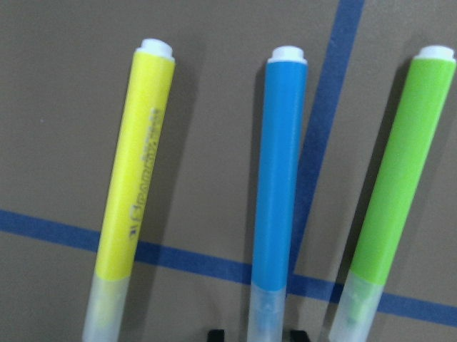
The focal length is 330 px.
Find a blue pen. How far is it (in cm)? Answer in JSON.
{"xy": [288, 65], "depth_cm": 12.1}
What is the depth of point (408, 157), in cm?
12.9
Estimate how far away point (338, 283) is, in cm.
15.2
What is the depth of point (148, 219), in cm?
14.7
